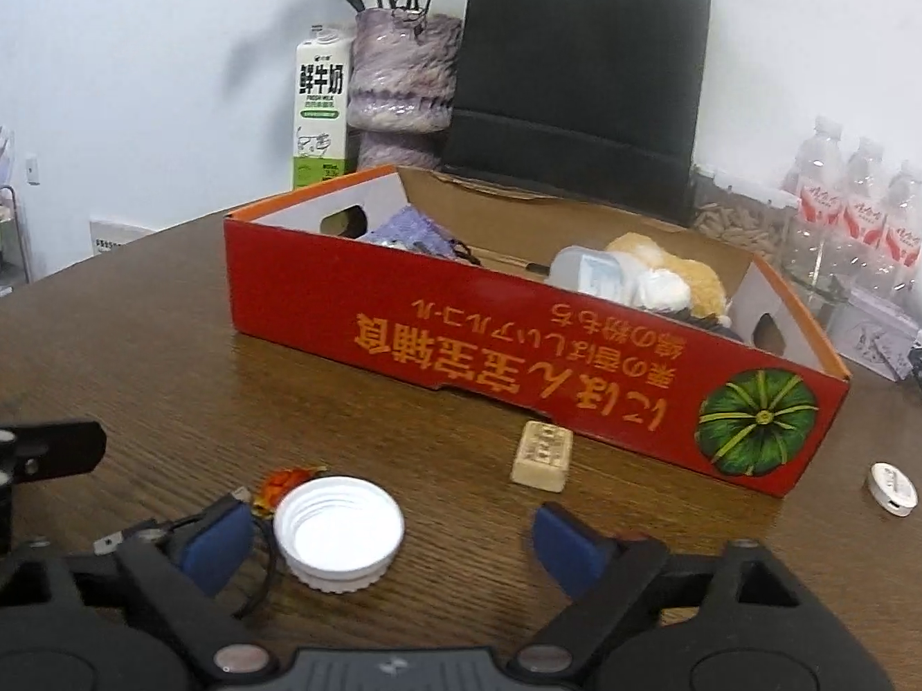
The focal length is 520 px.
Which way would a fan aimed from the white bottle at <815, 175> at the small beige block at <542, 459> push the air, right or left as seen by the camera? left
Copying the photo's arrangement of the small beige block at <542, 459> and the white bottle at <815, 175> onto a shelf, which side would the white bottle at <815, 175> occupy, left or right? right
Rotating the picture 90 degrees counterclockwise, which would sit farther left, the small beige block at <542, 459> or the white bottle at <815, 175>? the white bottle
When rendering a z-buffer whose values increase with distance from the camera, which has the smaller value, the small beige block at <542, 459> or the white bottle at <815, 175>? the small beige block
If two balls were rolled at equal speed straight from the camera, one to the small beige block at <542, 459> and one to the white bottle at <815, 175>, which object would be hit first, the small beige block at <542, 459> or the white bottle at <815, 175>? the small beige block
